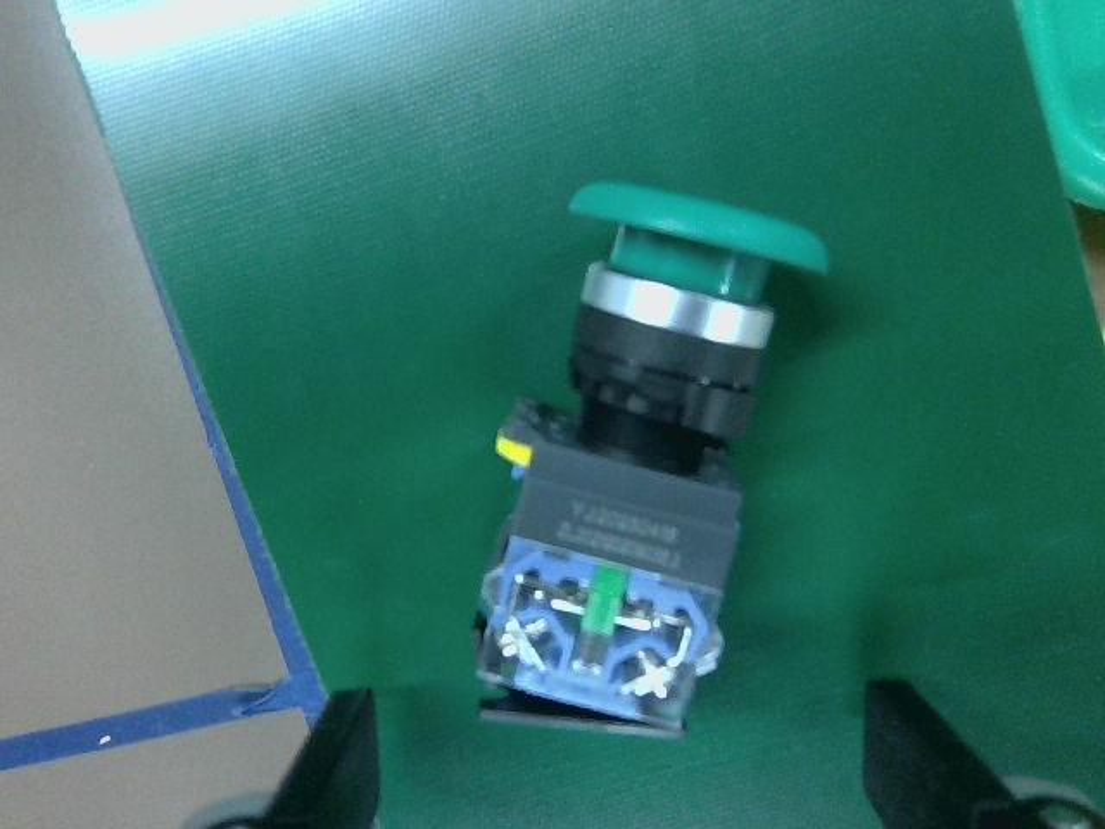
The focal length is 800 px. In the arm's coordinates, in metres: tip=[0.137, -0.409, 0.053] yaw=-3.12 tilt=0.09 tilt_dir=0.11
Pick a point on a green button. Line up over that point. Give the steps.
Green button: at (648, 501)
Spot straight below the gripper: (616, 709)
Gap right in the image ≈ 0.005 m
Gap up in the image ≈ 0.052 m
Image right, in the arm's axes = (cos(yaw), sin(yaw)) = (cos(-3.12), sin(-3.12)) = (-1.000, -0.022)
Image up, in the arm's axes = (-sin(yaw), cos(yaw)) = (0.022, -1.000)
Move = gap right × image right + gap up × image up = 0.005 × (-1.000, -0.022) + 0.052 × (0.022, -1.000) = (-0.004, -0.052) m
Target = tip + move = (0.137, -0.409) + (-0.004, -0.052) = (0.133, -0.461) m
Distance to move = √((-0.004)² + (-0.052)²) = 0.052 m
Lined up to begin with (within 0.02 m)? 0.052 ≥ 0.02, so no
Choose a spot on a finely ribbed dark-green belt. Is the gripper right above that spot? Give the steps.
Finely ribbed dark-green belt: at (347, 259)
Spot straight below the gripper: (616, 709)
Gap right in the image ≈ -0.045 m
Gap up in the image ≈ 0.089 m
Image right, in the arm's axes = (cos(yaw), sin(yaw)) = (cos(-3.12), sin(-3.12)) = (-1.000, -0.022)
Image up, in the arm's axes = (-sin(yaw), cos(yaw)) = (0.022, -1.000)
Move = gap right × image right + gap up × image up = -0.045 × (-1.000, -0.022) + 0.089 × (0.022, -1.000) = (0.047, -0.088) m
Target = tip + move = (0.137, -0.409) + (0.047, -0.088) = (0.184, -0.497) m
Distance to move = √(0.047² + (-0.088)²) = 0.100 m
Lined up (within 0.02 m)? 0.100 ≥ 0.02, so no
